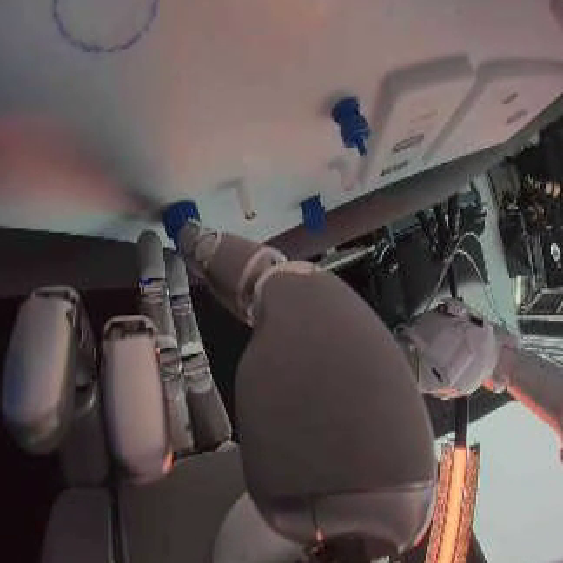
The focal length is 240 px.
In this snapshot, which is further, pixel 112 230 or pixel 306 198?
pixel 306 198

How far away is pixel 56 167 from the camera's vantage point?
0.193ft

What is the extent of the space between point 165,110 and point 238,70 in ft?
0.093

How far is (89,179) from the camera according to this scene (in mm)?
75

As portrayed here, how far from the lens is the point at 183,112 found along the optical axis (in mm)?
75

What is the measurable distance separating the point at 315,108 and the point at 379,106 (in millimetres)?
41

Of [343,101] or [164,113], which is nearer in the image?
[164,113]

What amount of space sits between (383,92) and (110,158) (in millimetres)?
130

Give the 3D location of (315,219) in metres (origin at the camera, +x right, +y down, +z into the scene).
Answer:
(0.031, -0.045, 0.212)

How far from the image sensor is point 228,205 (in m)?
0.164

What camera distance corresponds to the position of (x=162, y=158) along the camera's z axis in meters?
0.091

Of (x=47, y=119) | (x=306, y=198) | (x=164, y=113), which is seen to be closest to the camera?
(x=47, y=119)

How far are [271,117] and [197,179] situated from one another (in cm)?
4.9

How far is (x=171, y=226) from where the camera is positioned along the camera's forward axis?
124mm

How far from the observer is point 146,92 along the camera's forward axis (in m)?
0.060

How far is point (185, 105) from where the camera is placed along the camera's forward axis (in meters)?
0.073

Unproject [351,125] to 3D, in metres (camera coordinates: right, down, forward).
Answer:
(0.035, -0.059, 0.102)

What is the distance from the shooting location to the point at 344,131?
105 millimetres

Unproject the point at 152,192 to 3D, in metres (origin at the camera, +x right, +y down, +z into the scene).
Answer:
(-0.066, -0.040, 0.108)

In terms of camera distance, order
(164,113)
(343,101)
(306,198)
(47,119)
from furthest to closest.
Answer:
1. (306,198)
2. (343,101)
3. (164,113)
4. (47,119)

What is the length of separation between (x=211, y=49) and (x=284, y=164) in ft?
0.281

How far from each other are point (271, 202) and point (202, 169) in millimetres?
84

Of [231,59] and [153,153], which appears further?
[153,153]
